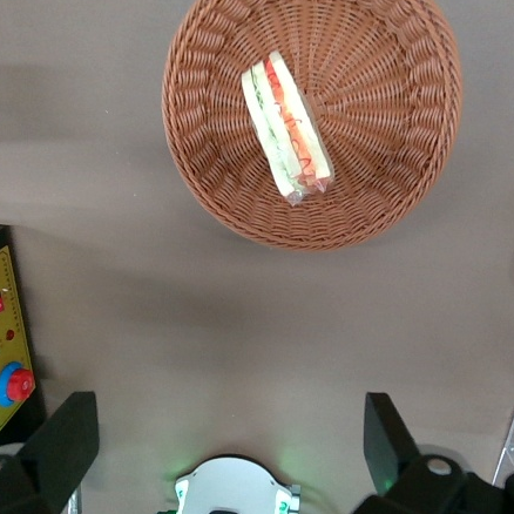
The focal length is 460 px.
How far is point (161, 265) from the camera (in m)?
0.591
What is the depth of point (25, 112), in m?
0.525
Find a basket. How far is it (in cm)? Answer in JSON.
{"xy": [394, 142], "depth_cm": 49.8}
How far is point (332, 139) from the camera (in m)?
0.502
